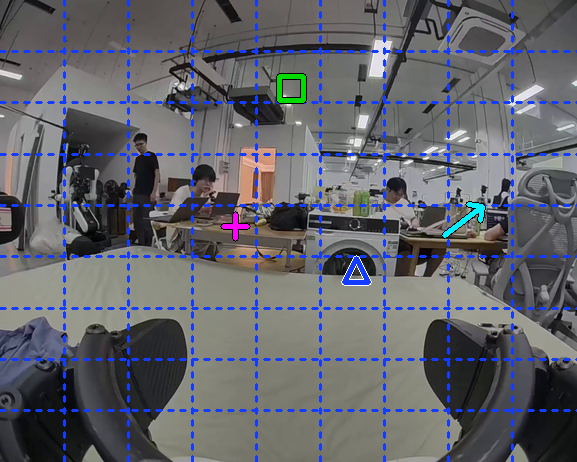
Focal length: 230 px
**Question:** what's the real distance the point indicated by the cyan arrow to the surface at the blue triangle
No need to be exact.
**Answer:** around 4.6 m

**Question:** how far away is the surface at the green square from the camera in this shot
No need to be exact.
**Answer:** around 7.1 m

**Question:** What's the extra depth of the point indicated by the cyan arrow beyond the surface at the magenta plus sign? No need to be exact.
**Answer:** around 2.3 m

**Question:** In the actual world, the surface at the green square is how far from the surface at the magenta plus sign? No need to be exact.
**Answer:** around 7.6 m

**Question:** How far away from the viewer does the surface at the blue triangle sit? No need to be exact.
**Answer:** around 1.4 m

